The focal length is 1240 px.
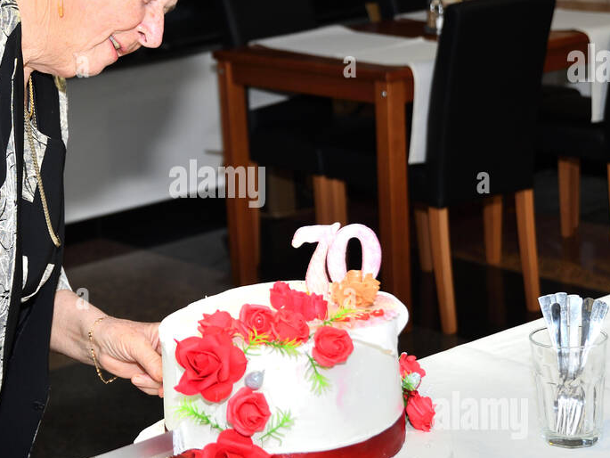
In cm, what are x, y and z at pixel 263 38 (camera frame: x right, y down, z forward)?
(-16, -71, 463)

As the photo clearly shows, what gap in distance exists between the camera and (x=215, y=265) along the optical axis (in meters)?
4.83

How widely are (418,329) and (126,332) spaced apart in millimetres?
2523

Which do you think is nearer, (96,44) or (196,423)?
(196,423)

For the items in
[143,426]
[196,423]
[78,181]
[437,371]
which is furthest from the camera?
[78,181]

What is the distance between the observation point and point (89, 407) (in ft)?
11.5

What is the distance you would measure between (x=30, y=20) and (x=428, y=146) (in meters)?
2.54

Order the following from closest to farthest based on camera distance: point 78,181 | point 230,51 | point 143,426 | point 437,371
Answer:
point 437,371
point 143,426
point 230,51
point 78,181

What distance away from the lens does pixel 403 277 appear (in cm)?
393

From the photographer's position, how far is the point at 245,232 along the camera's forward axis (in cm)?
453

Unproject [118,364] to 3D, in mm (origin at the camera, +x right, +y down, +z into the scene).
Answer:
(-237, 173, 1567)

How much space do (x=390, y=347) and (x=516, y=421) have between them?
0.37 metres

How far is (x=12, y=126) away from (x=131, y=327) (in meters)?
0.32

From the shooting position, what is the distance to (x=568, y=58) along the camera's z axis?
4.26 m

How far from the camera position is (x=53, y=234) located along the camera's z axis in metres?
1.53

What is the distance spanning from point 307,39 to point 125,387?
4.92ft

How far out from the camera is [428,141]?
3839 millimetres

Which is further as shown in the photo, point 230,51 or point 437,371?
point 230,51

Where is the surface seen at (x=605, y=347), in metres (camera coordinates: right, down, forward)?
(0.32, 0.13, 1.34)

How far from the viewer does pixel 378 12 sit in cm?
493

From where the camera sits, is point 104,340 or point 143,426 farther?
point 143,426

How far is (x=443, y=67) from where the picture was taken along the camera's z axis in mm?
3697

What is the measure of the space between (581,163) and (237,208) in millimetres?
1925
